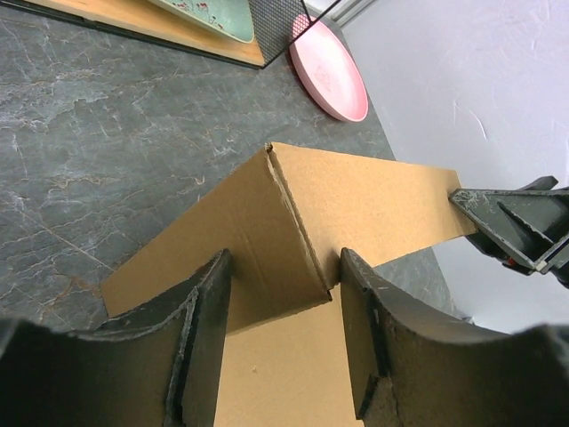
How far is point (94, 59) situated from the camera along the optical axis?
0.29 metres

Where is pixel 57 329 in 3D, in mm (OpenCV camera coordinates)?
(-144, 71, 213)

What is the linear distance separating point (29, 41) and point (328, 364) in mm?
393

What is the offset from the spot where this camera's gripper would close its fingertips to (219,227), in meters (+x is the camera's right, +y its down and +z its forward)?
(-0.029, -0.013, 0.003)

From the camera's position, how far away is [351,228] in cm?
15.6

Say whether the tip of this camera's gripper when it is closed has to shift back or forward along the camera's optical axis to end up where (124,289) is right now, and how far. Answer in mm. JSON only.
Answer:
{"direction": "forward", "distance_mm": 67}

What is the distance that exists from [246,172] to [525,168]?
2.198 ft

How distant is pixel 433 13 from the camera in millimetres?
682

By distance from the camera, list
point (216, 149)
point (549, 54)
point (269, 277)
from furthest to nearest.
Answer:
point (549, 54), point (216, 149), point (269, 277)

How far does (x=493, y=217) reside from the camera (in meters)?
0.28

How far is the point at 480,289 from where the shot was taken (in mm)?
706

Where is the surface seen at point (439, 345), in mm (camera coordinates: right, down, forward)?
(22, 19, 51)

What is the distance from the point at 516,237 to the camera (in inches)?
10.96

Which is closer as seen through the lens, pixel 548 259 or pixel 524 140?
pixel 548 259

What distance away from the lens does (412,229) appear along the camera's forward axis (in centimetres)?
21.0

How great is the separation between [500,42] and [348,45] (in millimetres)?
309

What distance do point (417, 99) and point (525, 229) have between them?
519mm

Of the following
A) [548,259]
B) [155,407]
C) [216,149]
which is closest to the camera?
[155,407]

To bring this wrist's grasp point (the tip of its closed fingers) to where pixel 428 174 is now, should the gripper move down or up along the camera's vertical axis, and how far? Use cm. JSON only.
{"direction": "up", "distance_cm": 5.0}

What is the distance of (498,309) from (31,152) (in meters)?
0.79

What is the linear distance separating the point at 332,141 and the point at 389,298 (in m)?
0.48

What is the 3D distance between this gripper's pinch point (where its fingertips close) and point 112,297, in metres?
0.14

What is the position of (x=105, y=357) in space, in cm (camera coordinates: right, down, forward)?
(-2.6, 2.0, 4.8)

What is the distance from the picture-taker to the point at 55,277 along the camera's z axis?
22.1cm

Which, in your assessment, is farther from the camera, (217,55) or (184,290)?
(217,55)

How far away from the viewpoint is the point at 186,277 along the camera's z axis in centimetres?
17.1

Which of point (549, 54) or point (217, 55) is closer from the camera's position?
point (217, 55)
